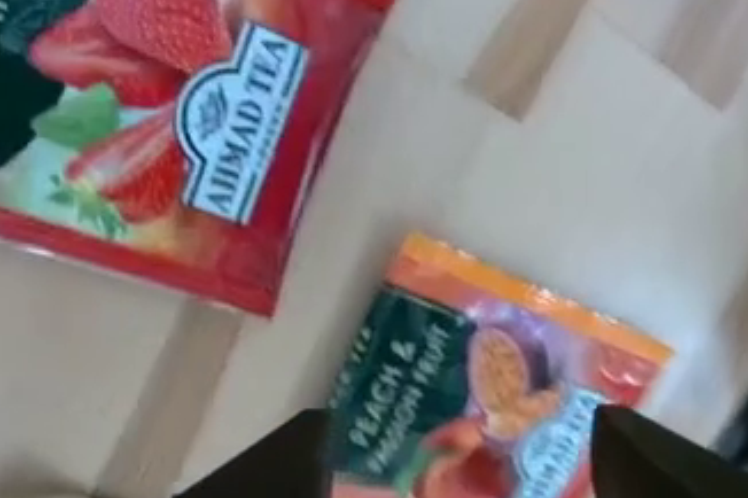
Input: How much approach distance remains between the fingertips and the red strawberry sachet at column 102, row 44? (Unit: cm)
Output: 2.8 cm
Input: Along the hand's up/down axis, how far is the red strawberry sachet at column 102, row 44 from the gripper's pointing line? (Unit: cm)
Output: 5.6 cm up
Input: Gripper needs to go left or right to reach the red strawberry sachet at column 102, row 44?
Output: Left
